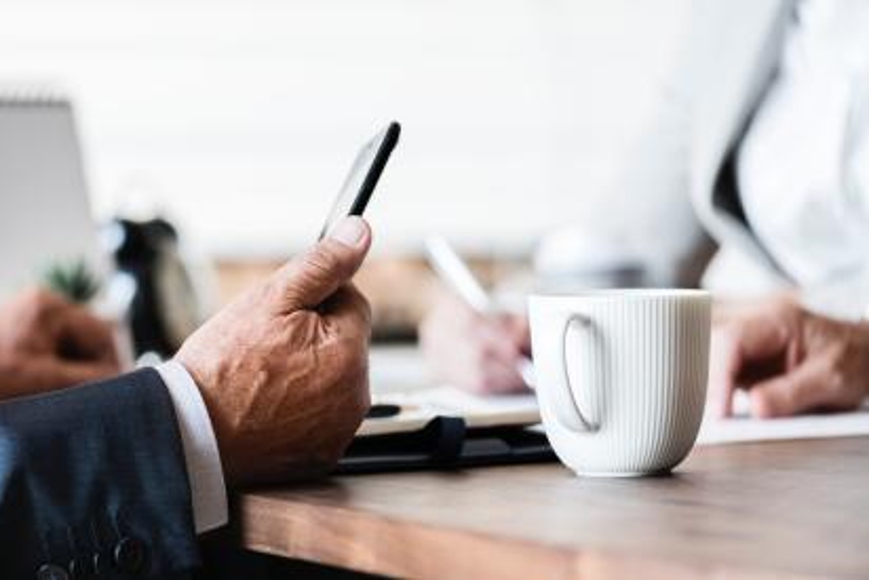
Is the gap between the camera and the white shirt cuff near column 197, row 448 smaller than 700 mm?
no
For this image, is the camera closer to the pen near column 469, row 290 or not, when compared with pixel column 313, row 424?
no
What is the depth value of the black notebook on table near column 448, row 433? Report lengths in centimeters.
116.5 cm
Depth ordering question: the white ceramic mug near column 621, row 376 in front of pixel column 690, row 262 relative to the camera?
yes
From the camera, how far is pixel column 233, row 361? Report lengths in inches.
44.6 in
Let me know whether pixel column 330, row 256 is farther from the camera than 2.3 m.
no
